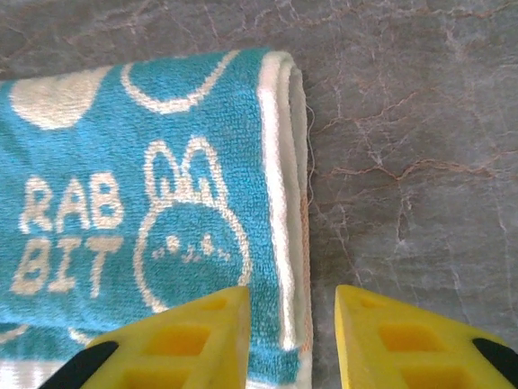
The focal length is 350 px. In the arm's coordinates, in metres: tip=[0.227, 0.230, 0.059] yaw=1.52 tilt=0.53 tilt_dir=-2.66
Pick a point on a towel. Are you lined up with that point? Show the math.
Towel: at (153, 176)
Going straight down, the gripper lands at: (324, 261)
Offset right in the picture ~ -0.062 m
Offset up in the picture ~ 0.033 m
Picture right, in the arm's axes = (cos(yaw), sin(yaw)) = (cos(1.52), sin(1.52)) = (0.051, 0.999)
Picture up, in the arm's axes = (-sin(yaw), cos(yaw)) = (-0.999, 0.051)
Move = offset right * picture right + offset up * picture up = -0.062 * (0.051, 0.999) + 0.033 * (-0.999, 0.051) = (-0.036, -0.060) m
New position = tip + move = (0.227, 0.230) + (-0.036, -0.060) = (0.191, 0.170) m
Distance to move = sqrt((-0.036)**2 + (-0.060)**2) = 0.070 m
Lined up (within 0.02 m)? 0.070 >= 0.02, so no
